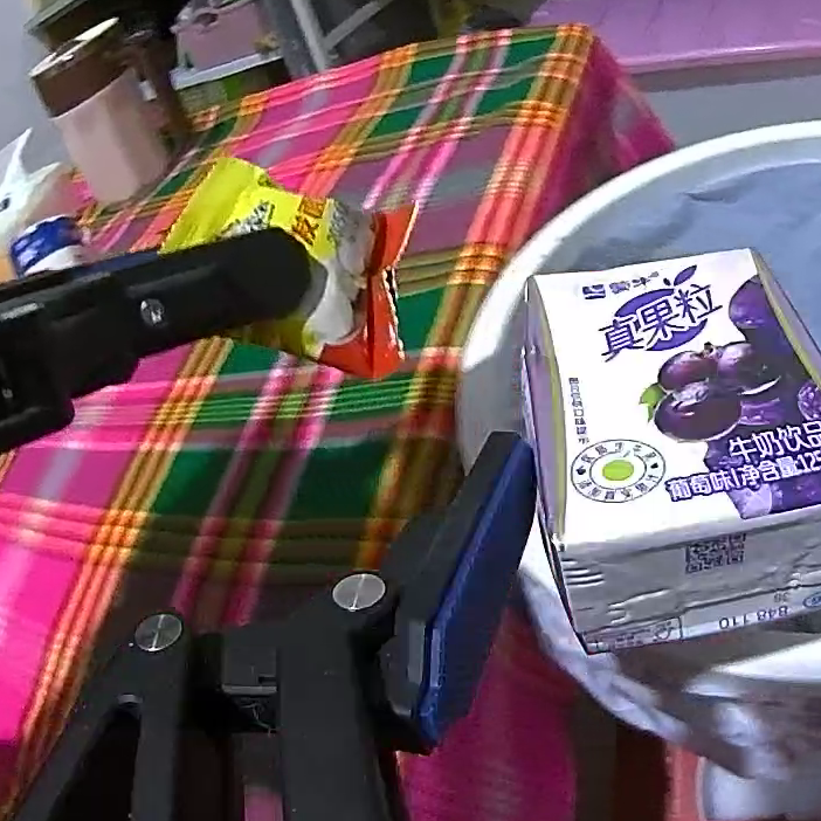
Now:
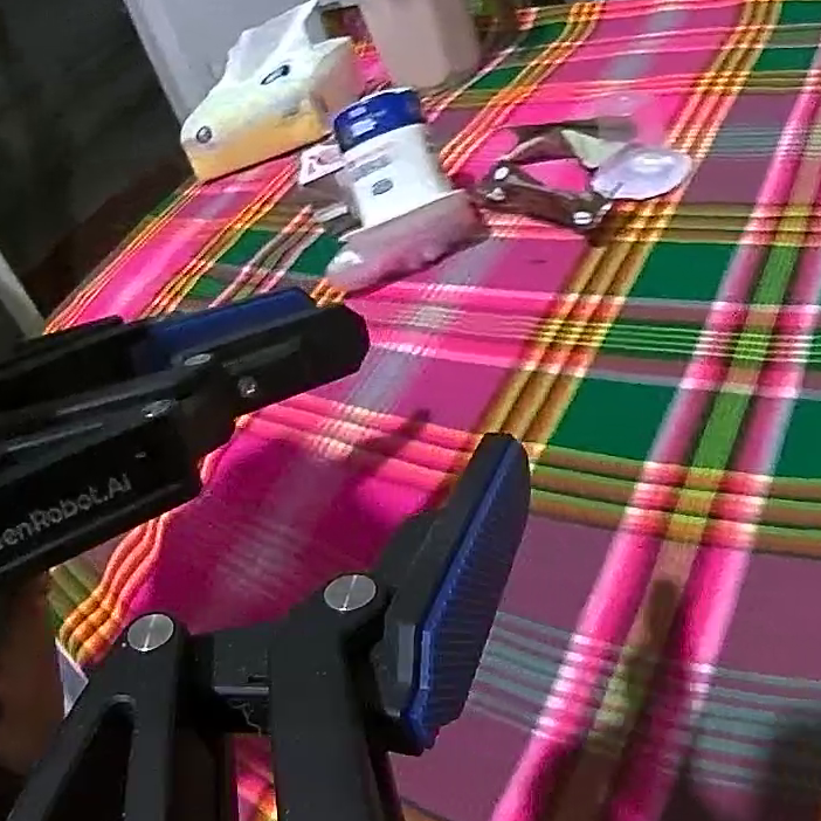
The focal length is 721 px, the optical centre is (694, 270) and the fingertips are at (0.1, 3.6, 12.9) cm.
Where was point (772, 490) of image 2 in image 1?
[282, 532]
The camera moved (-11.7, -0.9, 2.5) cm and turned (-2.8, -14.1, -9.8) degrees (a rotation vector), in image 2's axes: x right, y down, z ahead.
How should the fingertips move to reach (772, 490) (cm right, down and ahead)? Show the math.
Same point in image 1: (282, 532)
Lens distortion: too large to triangulate
Depth ≈ 20.4 cm
Right of the camera ≈ 2.3 cm
Down from the camera ≈ 6.4 cm
From the fingertips = (right, down, depth) - fingertips = (2.3, 6.4, 20.4) - (0.1, 3.6, 12.9) = (2.2, 2.8, 7.5) cm
Is that point where the fingertips would close? no
